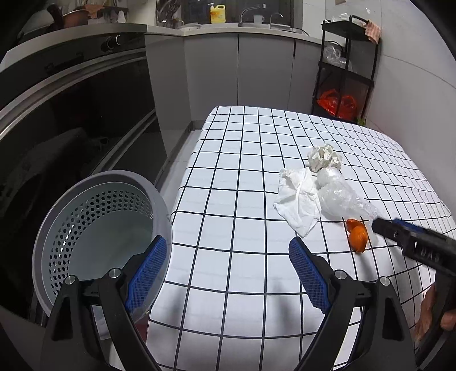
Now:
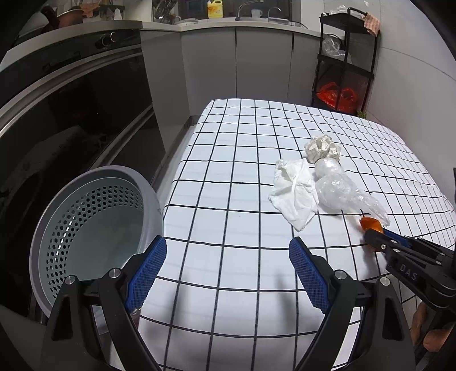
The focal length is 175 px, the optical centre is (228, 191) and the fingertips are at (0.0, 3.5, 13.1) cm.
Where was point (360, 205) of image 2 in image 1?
[360, 212]
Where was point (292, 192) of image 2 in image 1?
[296, 200]
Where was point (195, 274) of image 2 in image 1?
[203, 279]
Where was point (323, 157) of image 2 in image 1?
[325, 167]
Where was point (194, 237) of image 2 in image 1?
[202, 243]
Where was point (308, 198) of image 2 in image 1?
[311, 206]
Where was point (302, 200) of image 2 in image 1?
[305, 208]
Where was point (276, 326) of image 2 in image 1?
[281, 327]
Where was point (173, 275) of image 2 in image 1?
[183, 279]
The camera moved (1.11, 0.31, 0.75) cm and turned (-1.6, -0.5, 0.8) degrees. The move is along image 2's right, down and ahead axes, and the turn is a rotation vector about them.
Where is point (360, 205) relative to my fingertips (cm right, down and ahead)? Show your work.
Match in image 1: (360, 212)
Lens distortion: too large to triangulate
Estimated depth ≈ 18.0 cm
Right of the camera ≈ 17.3 cm
Down from the camera ≈ 1.8 cm
Offset = (right, down, depth) - fingertips = (17.3, 1.8, 18.0) - (0.0, 3.5, 13.1) = (17.3, -1.7, 4.9) cm
Between the fingers? no
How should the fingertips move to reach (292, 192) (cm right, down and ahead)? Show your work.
Match in image 1: (296, 200)
Lens distortion: small
With the camera's turn undone = (296, 200) rotated by (1.6, 0.5, -0.8) degrees = (298, 194)
Disparity in x = 298 - 292 = 6 px, too small to triangulate
Estimated depth ≈ 21.3 cm
Right of the camera ≈ 8.2 cm
Down from the camera ≈ 0.2 cm
Offset = (right, down, depth) - fingertips = (8.2, 0.2, 21.3) - (0.0, 3.5, 13.1) = (8.2, -3.3, 8.2) cm
Between the fingers? no
